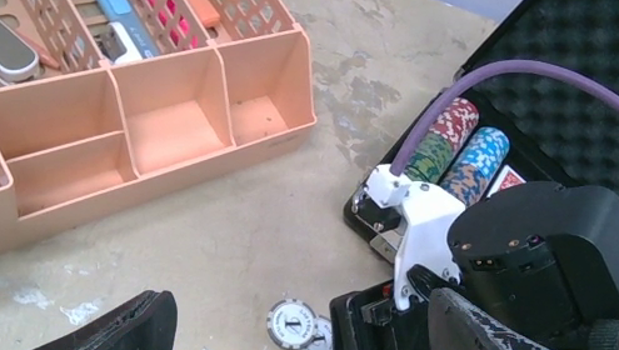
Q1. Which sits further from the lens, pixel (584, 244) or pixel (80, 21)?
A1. pixel (80, 21)

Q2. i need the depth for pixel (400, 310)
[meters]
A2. 0.30

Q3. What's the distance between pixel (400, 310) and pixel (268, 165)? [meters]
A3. 0.22

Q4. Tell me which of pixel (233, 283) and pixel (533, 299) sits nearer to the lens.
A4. pixel (533, 299)

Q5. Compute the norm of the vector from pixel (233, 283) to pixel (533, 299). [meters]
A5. 0.25

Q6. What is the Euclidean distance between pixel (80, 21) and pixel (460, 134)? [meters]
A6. 0.35

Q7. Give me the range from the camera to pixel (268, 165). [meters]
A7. 0.48

